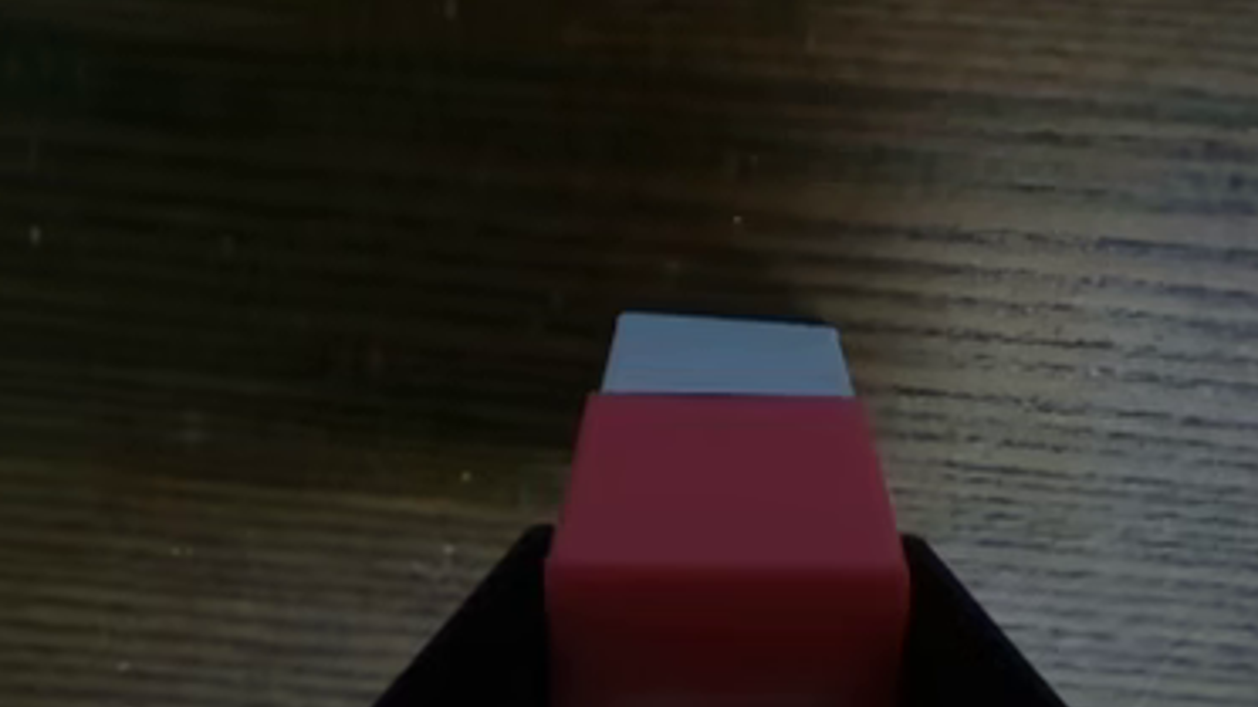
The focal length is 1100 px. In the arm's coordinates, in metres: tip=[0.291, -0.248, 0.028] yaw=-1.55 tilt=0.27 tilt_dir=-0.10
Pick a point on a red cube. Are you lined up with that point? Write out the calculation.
Red cube: pixel (732, 549)
Spot straight below the gripper: (715, 598)
Offset right in the picture ≈ 0.001 m
Offset up in the picture ≈ 0.012 m
Picture right, in the arm's axes = (cos(yaw), sin(yaw)) = (cos(-1.55), sin(-1.55)) = (0.021, -1.000)
Picture up, in the arm's axes = (-sin(yaw), cos(yaw)) = (1.000, 0.021)
Move = offset right × picture right + offset up × picture up = 0.001 × (0.021, -1.000) + 0.012 × (1.000, 0.021) = (0.012, -0.001) m
New position = tip + move = (0.291, -0.248) + (0.012, -0.001) = (0.303, -0.249) m
Distance to move = √(0.012² + (-0.001)²) = 0.012 m
Lined up (within 0.02 m)? 0.012 < 0.02, so yes
